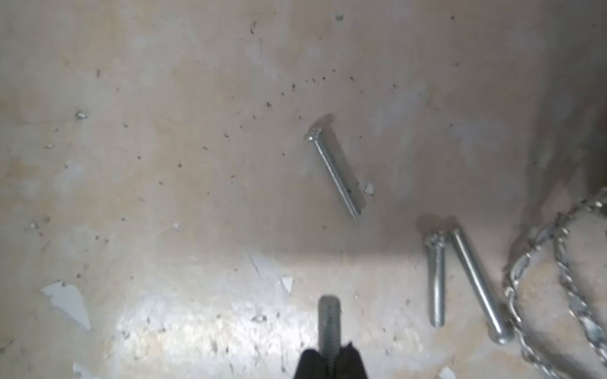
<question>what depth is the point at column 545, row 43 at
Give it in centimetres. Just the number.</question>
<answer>12.3</answer>
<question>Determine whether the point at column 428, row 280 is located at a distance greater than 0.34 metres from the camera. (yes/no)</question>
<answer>No.</answer>
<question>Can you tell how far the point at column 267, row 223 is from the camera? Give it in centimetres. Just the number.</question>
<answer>13.3</answer>
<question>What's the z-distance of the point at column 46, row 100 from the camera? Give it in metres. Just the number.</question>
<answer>0.124</answer>
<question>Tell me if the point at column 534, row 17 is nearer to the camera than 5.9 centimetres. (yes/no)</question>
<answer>No.</answer>
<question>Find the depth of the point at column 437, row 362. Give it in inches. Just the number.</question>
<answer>5.6</answer>
